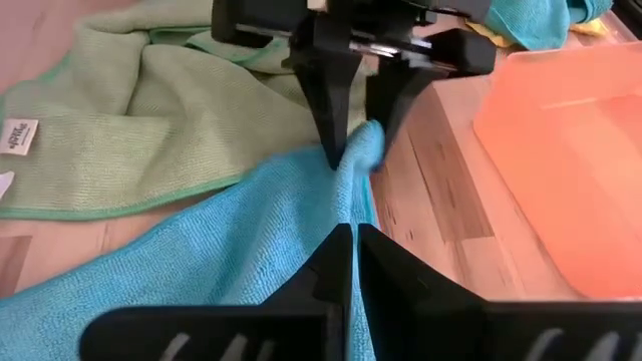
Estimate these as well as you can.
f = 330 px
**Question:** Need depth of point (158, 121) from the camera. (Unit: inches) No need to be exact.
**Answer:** 9

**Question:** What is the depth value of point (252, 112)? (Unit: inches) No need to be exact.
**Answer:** 10

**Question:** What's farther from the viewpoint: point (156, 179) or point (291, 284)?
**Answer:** point (156, 179)

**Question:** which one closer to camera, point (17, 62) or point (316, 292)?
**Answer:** point (316, 292)

